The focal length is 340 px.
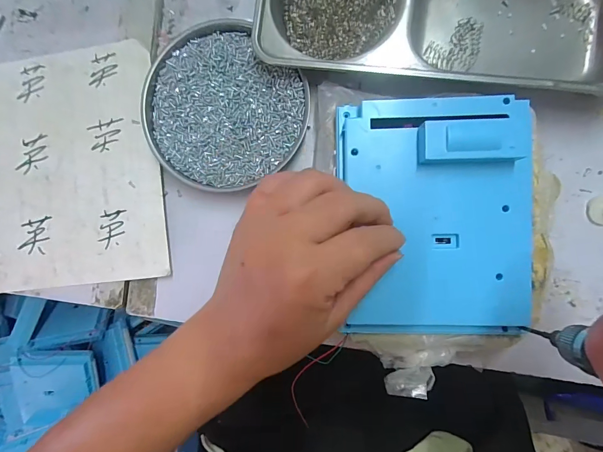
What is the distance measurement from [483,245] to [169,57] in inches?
11.04

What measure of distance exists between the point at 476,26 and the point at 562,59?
7.1 centimetres

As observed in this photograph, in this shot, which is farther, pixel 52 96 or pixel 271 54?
pixel 52 96

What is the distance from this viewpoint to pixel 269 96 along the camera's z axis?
0.277 m

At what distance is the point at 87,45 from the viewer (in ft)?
0.993

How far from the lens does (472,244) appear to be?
220mm

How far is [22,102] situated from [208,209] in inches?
7.78

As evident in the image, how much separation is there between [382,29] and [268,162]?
13.5cm

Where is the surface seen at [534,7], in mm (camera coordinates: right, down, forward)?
(187, -176, 270)

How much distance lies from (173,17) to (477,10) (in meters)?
0.258

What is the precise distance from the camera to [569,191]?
0.268 meters

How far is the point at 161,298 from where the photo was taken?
0.304m

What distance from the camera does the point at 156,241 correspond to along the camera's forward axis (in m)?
0.291

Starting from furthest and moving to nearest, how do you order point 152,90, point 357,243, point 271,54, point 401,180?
point 152,90, point 271,54, point 401,180, point 357,243

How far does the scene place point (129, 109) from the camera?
29.6 centimetres

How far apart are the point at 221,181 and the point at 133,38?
15.3cm

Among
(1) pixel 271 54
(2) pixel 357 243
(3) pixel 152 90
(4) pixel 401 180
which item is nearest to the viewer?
(2) pixel 357 243

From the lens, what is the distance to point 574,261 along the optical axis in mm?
268

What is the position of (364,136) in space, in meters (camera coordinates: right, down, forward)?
(0.042, -0.059, 0.223)

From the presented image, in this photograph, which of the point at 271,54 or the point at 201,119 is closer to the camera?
the point at 271,54

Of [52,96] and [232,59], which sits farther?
[52,96]

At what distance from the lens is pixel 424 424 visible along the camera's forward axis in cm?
32.1

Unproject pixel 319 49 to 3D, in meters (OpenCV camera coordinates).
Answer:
(0.014, -0.139, 0.263)
